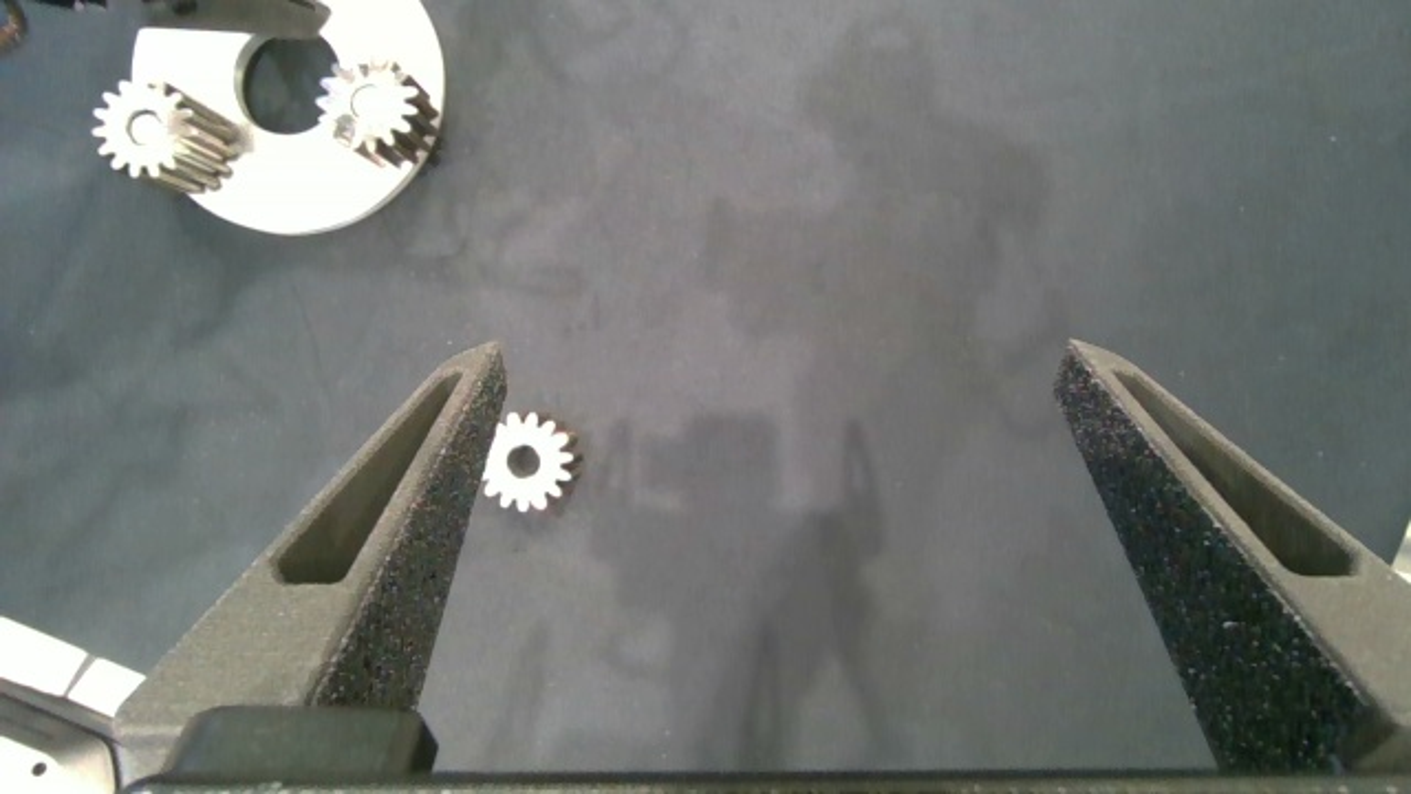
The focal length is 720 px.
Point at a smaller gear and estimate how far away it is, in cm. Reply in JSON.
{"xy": [168, 140], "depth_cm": 29.5}
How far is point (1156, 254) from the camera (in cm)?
32.6
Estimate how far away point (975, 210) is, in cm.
32.6
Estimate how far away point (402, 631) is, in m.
0.085
